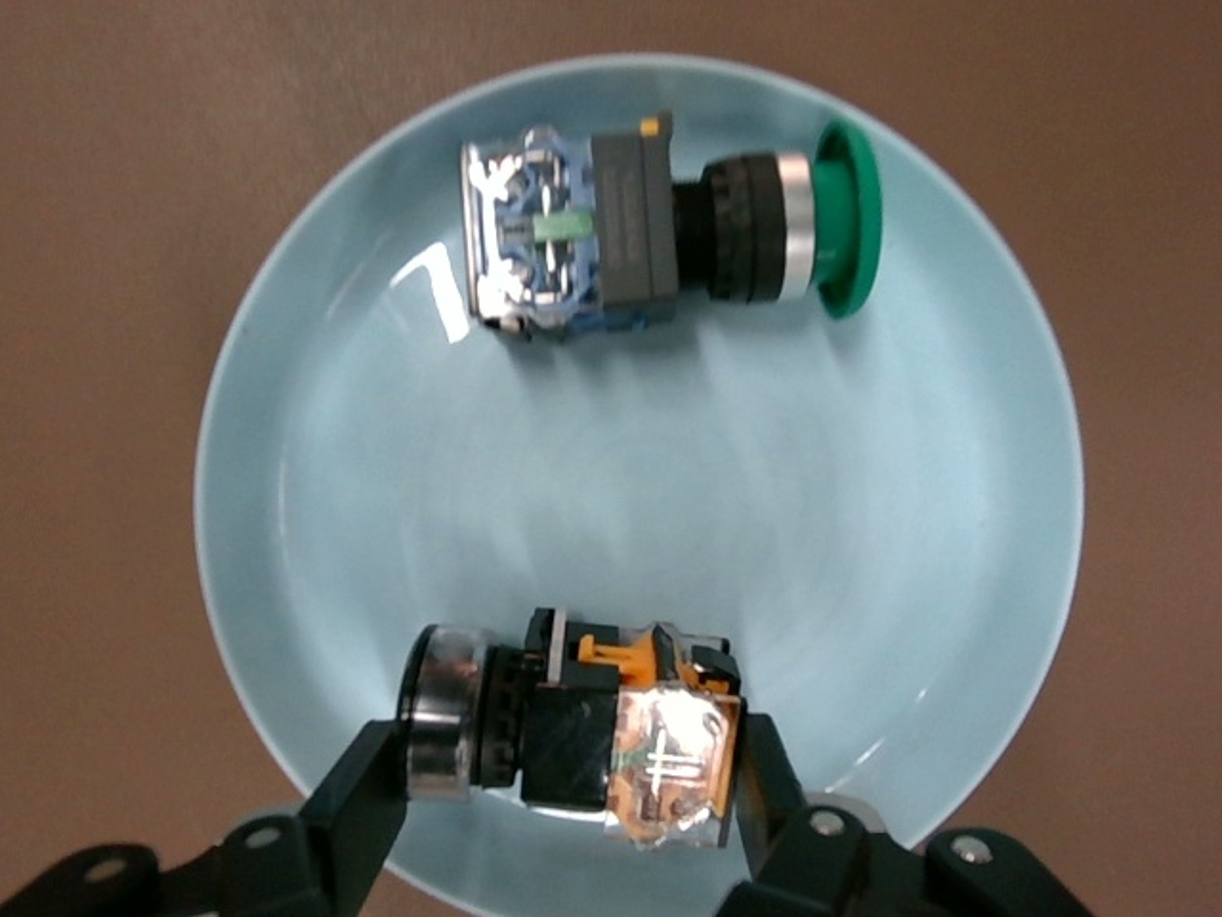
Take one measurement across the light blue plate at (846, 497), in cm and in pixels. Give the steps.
Physical size ≈ 18.2 cm
Edge pixels: (209, 399), (1080, 476)
Size in pixels = √((1080 - 209)² + (476 - 399)²) = 874 px
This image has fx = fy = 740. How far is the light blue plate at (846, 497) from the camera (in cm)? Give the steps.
Depth = focal length · physical size / size in pixels = 740 · 18.2 / 874 = 15.4 cm
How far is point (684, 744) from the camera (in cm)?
13.8
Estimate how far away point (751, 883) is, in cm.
9.1
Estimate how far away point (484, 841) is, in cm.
16.0
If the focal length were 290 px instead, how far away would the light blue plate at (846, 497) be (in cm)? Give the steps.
Depth = focal length · physical size / size in pixels = 290 · 18.2 / 874 = 6.0 cm
